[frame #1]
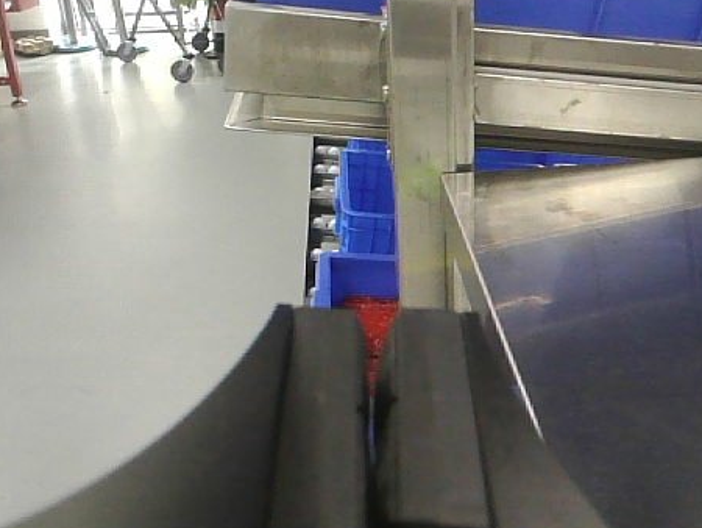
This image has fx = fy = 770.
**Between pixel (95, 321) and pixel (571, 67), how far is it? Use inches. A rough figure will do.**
56 in.

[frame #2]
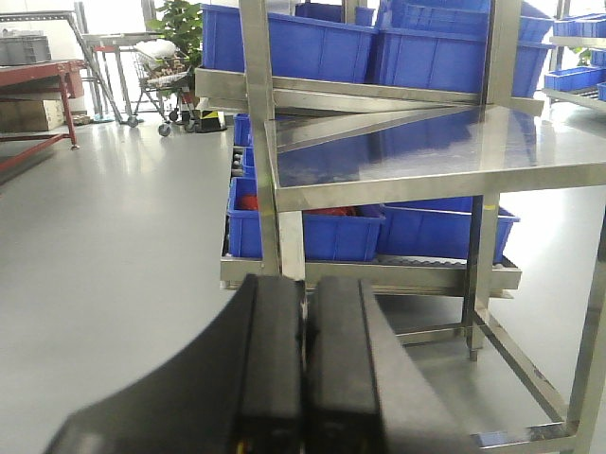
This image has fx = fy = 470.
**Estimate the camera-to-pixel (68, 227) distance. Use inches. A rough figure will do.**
93 in.

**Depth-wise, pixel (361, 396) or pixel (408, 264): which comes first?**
Pixel (361, 396).

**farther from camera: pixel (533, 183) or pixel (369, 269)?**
Pixel (369, 269).

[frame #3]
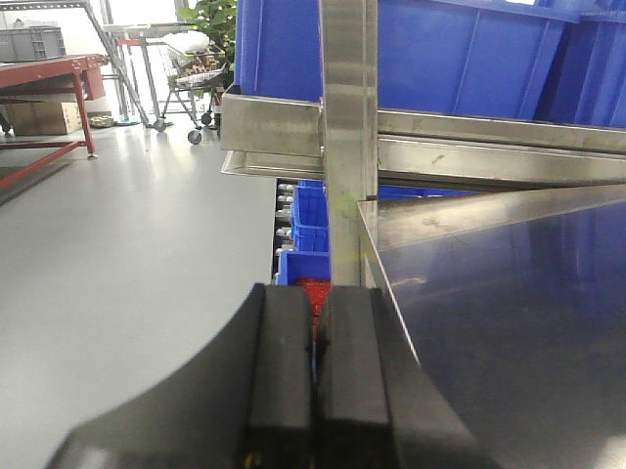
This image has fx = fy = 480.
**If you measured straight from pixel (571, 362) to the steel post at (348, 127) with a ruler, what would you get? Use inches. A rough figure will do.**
13 in.

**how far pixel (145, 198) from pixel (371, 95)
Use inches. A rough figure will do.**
93 in.

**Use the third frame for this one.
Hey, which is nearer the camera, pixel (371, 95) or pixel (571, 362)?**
Pixel (571, 362).

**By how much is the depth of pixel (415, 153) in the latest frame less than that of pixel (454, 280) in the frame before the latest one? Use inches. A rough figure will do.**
32 in.

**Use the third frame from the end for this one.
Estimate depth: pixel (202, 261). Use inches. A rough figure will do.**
79 in.

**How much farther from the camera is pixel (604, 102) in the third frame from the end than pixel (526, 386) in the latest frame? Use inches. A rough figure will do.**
12 in.

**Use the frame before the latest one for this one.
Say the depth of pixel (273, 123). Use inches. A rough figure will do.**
43 in.

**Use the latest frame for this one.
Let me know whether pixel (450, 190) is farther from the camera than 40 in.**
No.

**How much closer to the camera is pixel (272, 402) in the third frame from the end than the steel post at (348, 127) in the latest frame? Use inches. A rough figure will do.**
18 in.

